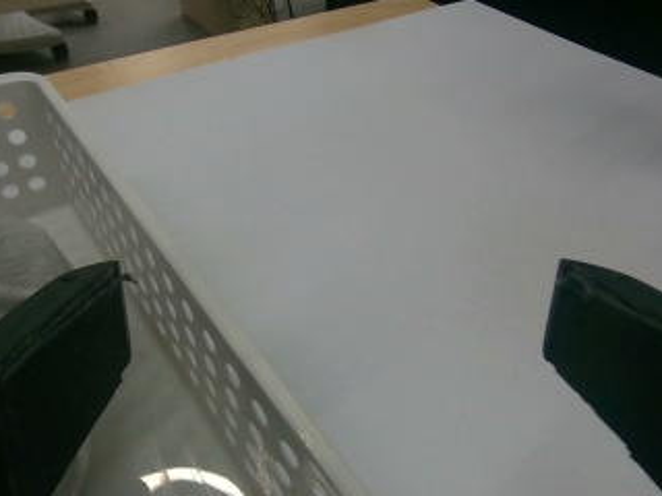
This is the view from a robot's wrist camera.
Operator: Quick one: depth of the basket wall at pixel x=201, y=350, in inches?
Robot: 6.4
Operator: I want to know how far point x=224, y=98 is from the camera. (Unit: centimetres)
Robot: 39.1
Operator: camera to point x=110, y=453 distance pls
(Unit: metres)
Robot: 0.184
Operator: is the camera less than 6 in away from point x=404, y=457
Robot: Nope.
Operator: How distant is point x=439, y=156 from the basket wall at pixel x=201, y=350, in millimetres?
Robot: 272
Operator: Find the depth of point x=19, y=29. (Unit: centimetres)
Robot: 153.9
